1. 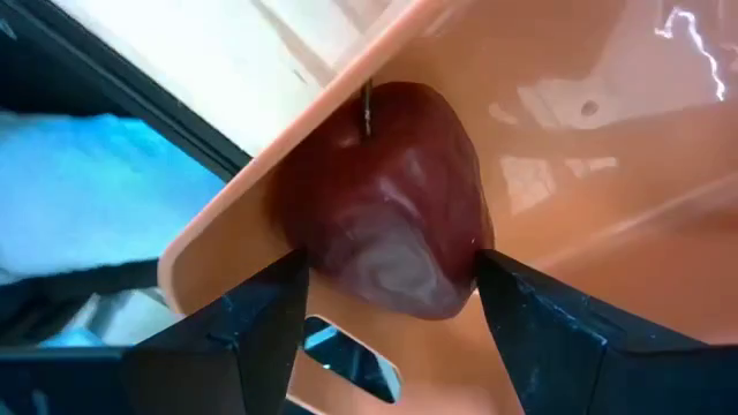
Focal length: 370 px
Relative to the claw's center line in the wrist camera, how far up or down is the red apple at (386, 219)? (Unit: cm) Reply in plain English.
Shift 2.0 centimeters up to line up.

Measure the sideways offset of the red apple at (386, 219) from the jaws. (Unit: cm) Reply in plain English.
For the red apple at (386, 219): 0.6 centimeters left.

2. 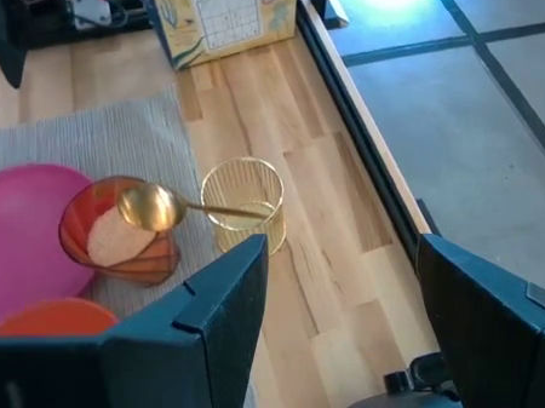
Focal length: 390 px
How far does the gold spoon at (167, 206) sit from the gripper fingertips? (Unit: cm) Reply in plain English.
24.5 centimeters, roughly.

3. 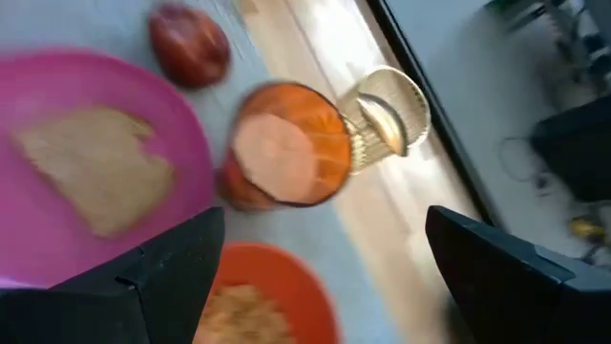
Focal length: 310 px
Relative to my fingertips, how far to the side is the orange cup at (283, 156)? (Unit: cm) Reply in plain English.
It's 2.7 centimeters left.

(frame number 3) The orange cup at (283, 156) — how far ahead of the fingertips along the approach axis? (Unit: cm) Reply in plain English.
Roughly 13.6 centimeters.

